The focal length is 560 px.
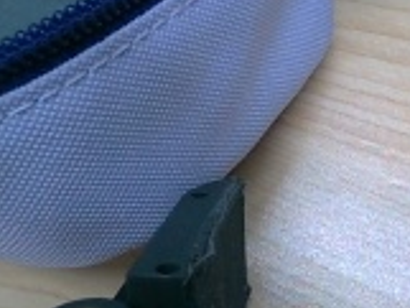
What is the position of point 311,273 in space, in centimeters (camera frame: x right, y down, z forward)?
(2.1, 2.3, 10.5)

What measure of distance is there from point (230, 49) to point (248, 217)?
3.6 cm

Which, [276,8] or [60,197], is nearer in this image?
[60,197]

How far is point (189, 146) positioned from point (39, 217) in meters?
0.024

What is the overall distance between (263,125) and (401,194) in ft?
0.106

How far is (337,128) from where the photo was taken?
12.4 centimetres

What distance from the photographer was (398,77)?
0.129m

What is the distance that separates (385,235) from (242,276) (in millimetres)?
31

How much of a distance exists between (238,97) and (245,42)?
0.034ft

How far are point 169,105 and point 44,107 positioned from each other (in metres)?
0.021

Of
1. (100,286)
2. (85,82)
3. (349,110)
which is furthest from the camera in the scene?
(349,110)

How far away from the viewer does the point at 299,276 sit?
4.16 inches

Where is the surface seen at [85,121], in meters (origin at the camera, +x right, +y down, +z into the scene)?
(-0.016, -0.004, 0.081)

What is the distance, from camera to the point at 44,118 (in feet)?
0.254

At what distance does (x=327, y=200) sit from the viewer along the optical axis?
0.374 ft

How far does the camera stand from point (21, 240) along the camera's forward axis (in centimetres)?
9.0

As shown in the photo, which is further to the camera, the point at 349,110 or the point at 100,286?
the point at 349,110

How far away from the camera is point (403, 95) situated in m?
0.126

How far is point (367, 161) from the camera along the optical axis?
0.117 meters

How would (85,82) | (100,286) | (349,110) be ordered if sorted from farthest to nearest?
(349,110), (100,286), (85,82)

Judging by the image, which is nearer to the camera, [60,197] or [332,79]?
[60,197]

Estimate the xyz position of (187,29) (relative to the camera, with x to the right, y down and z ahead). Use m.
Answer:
(-0.002, -0.019, 0.088)

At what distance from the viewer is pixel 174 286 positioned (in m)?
0.065
